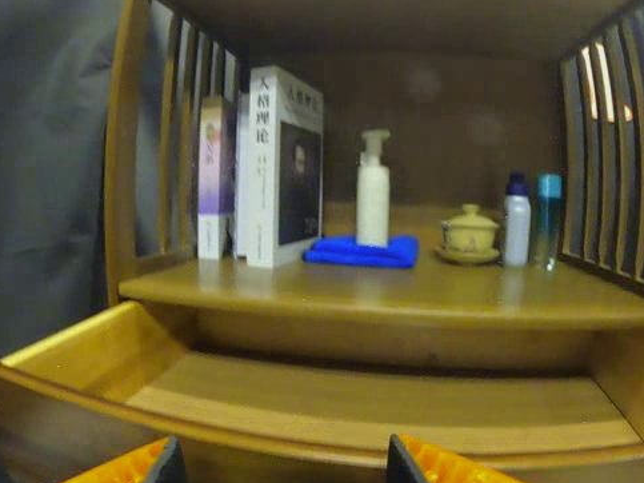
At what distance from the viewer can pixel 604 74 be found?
437mm

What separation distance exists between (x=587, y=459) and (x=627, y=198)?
1.266 feet

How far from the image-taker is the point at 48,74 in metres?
0.803

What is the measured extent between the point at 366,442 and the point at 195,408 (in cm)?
15.7

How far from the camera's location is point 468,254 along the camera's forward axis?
0.540m

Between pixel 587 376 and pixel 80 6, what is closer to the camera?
pixel 587 376

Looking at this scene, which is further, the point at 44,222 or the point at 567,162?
the point at 44,222

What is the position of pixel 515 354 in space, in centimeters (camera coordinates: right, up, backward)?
(22.4, -14.4, -45.2)

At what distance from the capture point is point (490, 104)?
0.639 meters

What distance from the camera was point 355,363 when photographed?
48.7cm

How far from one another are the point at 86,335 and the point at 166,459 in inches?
9.04

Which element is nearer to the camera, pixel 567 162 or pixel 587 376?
pixel 587 376

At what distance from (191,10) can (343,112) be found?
1.018 feet

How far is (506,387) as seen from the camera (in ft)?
1.365

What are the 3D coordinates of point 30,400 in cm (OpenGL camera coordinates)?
(-16.1, -10.1, -18.8)

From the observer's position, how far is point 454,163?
2.170 feet

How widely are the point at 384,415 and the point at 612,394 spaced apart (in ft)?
0.822

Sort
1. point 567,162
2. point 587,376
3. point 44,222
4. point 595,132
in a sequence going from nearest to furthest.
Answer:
point 587,376 → point 595,132 → point 567,162 → point 44,222

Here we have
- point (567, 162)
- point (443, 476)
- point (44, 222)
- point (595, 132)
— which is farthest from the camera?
point (44, 222)

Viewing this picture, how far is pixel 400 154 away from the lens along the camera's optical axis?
0.674 metres

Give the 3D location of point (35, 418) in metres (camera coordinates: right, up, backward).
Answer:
(-0.162, -0.115, -0.190)

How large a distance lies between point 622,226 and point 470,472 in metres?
0.449

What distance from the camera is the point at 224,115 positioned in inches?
21.05
